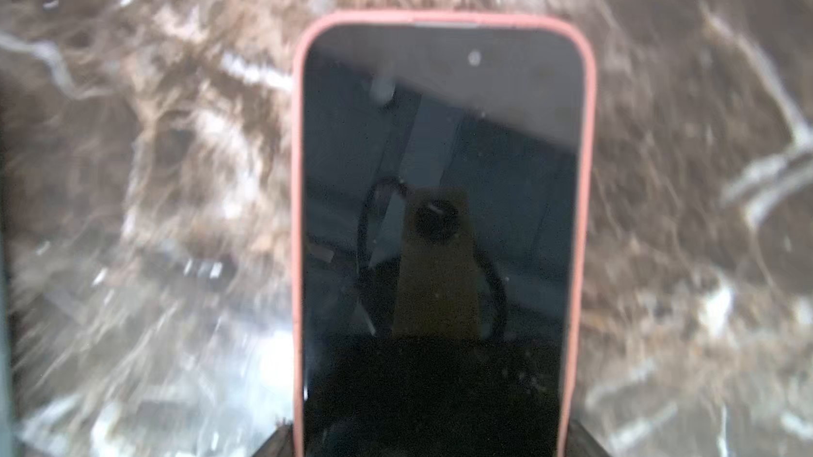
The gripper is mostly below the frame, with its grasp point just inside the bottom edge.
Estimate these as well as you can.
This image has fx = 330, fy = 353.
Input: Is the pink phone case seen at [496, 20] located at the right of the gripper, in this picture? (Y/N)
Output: Y
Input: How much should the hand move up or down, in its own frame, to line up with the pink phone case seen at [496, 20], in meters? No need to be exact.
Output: 0.10 meters up
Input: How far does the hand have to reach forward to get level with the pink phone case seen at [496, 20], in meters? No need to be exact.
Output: 0.04 meters
